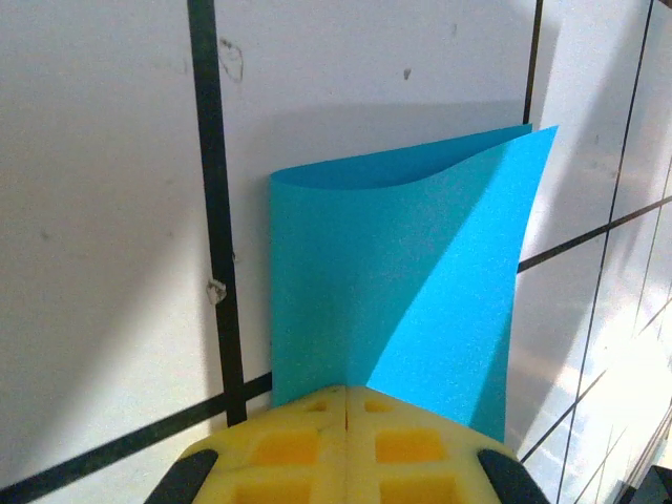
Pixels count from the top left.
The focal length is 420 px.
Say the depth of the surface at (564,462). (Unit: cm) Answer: 24.1 cm, roughly.
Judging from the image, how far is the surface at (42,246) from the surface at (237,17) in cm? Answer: Estimated: 4.1 cm.
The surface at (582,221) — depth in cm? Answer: It's roughly 17.3 cm from the lens.
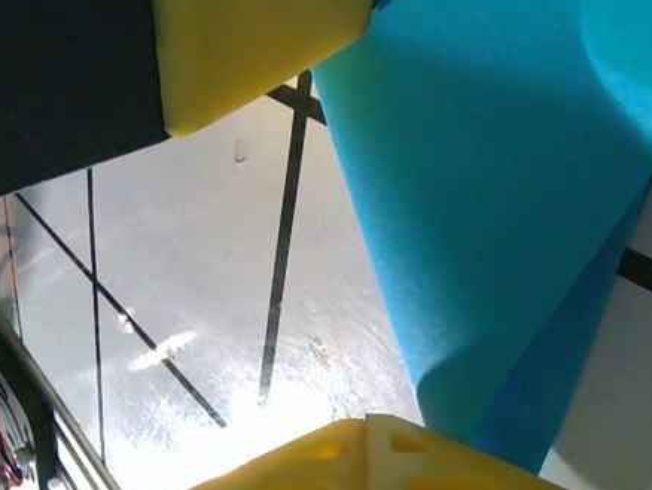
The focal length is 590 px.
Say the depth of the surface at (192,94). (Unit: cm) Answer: 7.5 cm, roughly.
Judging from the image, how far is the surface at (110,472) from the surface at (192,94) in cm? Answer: Estimated: 24.0 cm.
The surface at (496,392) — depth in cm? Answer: It's roughly 9.3 cm from the lens.
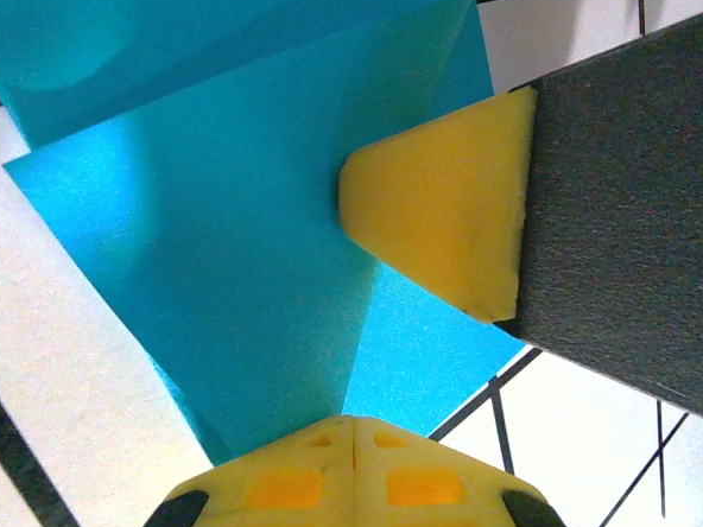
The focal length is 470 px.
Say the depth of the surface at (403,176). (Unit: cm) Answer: 7.8 cm, roughly.
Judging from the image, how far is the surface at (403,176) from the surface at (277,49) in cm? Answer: Estimated: 3.2 cm.
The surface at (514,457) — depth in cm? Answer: It's roughly 14.6 cm from the lens.
